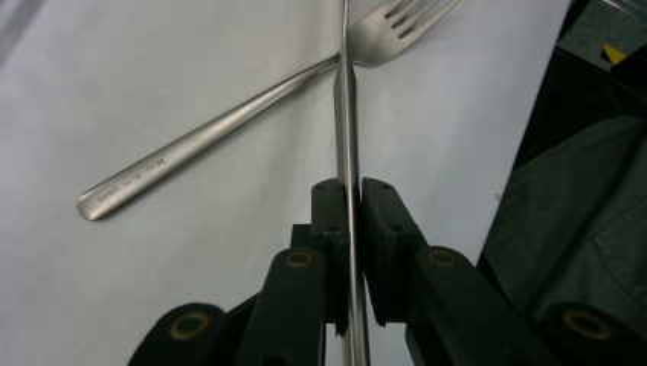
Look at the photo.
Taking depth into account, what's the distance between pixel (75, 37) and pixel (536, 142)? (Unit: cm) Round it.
27 centimeters
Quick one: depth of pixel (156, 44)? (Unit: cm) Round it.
14 centimeters
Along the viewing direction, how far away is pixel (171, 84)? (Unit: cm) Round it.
14 centimeters
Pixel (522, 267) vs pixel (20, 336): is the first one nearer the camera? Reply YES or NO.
NO
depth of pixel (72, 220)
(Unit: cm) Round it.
13 centimeters
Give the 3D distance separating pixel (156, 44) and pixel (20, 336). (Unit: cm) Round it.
13 centimeters
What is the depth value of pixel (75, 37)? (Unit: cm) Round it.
14 centimeters
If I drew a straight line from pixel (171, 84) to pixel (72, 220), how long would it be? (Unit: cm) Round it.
7 centimeters
